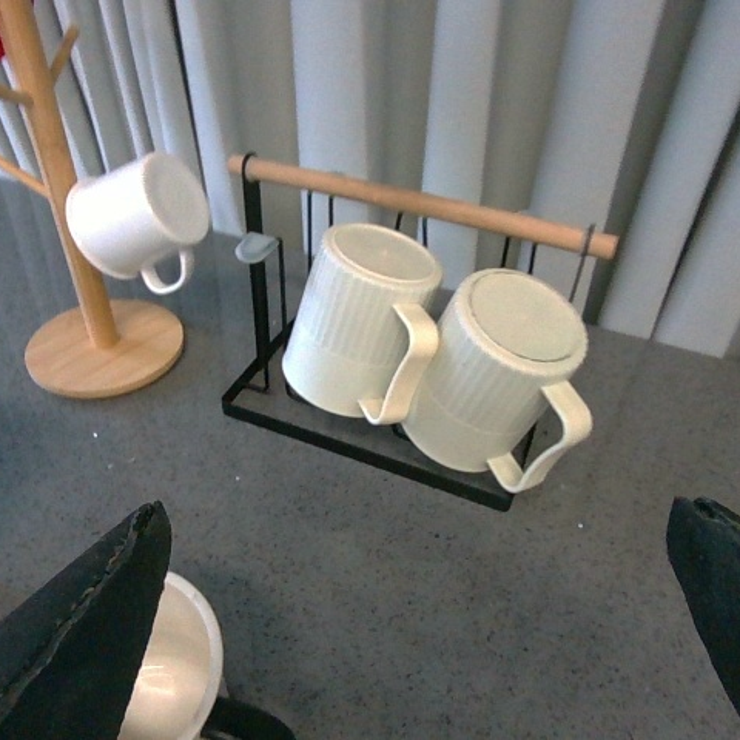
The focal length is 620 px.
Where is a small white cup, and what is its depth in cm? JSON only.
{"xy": [514, 339], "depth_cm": 31.5}
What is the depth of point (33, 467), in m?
0.43
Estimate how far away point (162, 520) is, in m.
0.10
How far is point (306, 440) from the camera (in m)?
0.45
